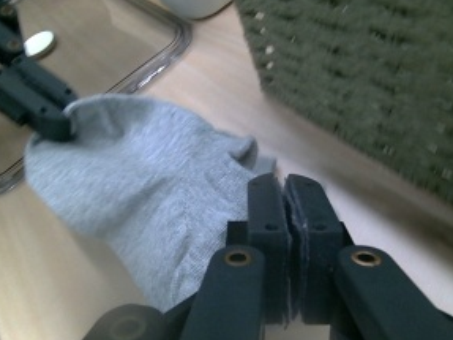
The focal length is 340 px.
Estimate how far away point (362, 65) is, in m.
0.133
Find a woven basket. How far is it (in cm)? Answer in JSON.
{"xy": [438, 75], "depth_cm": 10.9}
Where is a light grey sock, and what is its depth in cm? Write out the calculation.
Location: (141, 184)
Opposite edges: (93, 236), (203, 122)
Span in pixels = √((203 − 93)² + (236 − 122)²) = 158 px
Physical span ≈ 7.0 cm
Distance = focal length × physical span ÷ span in pixels = 340 × 7.0 ÷ 158 = 15.1 cm
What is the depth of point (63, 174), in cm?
14.3
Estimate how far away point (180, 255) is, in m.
0.119
